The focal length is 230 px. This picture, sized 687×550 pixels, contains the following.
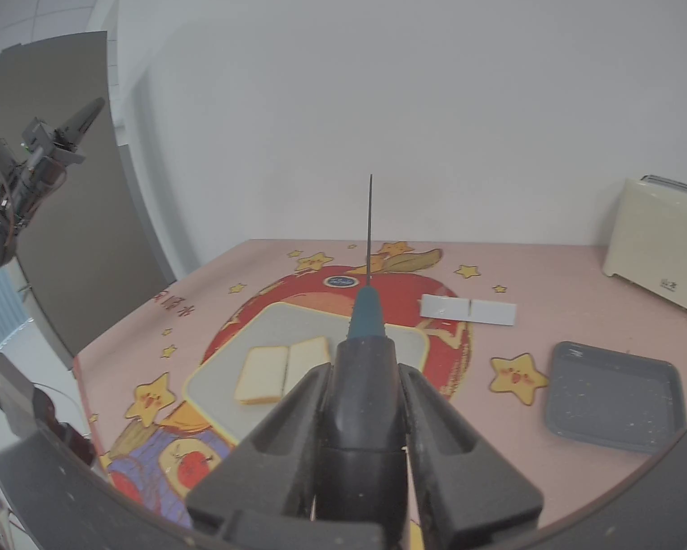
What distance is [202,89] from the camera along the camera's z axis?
36.4 cm

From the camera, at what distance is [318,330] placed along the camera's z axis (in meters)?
0.296

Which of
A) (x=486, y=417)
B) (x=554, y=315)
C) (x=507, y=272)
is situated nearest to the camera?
(x=486, y=417)

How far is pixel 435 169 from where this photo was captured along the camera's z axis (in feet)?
1.152

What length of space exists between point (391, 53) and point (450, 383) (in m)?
0.461

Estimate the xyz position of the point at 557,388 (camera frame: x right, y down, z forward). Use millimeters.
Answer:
(195, 114, 155)

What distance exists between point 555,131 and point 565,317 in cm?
30.4

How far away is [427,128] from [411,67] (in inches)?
4.12

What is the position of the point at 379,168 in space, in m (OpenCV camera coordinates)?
(0.062, -0.186, 0.377)

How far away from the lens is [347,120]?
0.344m

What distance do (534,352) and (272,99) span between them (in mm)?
554

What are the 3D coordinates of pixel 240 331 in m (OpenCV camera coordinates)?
(-0.137, 0.077, 0.299)

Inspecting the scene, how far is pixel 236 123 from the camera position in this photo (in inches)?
15.62

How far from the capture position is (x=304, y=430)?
6.1 cm

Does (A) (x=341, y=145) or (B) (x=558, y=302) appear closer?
(B) (x=558, y=302)

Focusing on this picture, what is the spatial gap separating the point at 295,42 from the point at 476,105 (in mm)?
333

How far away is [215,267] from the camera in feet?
1.592

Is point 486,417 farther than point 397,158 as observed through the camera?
No

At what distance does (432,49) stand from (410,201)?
0.267 meters

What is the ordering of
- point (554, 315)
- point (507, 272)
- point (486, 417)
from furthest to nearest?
1. point (507, 272)
2. point (554, 315)
3. point (486, 417)

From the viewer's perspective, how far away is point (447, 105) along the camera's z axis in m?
0.288

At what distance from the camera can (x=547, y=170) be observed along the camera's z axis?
0.287m

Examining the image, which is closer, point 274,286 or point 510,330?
point 510,330
